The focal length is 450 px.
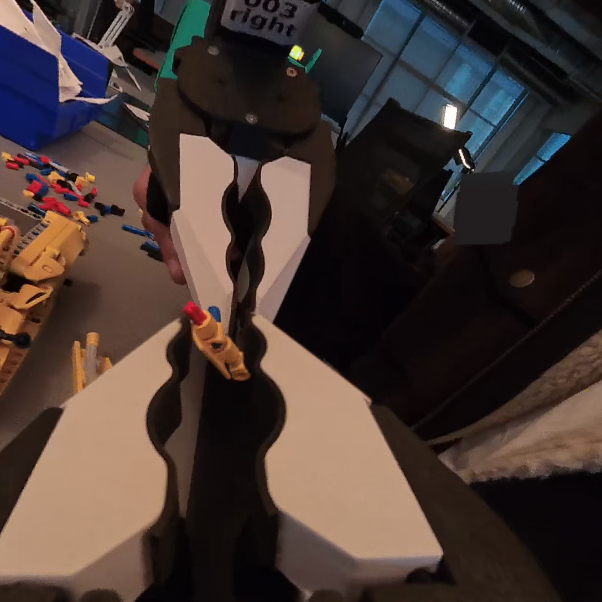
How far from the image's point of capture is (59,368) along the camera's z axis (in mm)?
240

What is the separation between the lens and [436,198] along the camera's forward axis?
285.0cm

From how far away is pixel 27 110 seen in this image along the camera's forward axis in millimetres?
464

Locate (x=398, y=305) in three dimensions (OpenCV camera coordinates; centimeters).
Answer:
(8.3, 0.9, 43.4)

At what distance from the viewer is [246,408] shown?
279mm

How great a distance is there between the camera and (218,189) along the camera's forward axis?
0.660ft

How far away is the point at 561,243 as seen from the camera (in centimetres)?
32.9

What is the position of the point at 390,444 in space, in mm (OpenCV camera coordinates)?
(17, 28, 87)

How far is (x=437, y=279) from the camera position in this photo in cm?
39.0

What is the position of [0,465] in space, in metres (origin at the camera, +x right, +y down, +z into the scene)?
(-0.054, 0.029, 0.069)

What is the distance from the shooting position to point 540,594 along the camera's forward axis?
0.207 ft

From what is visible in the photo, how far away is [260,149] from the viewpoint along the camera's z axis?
231mm
